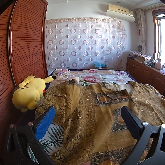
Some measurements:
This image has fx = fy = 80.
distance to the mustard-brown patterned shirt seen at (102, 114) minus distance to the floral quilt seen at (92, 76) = -102.5 cm
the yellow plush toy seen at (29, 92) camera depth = 48.7 cm
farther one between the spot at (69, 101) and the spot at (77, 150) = the spot at (69, 101)
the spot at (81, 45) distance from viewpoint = 187.4 cm
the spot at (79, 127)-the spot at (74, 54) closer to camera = the spot at (79, 127)
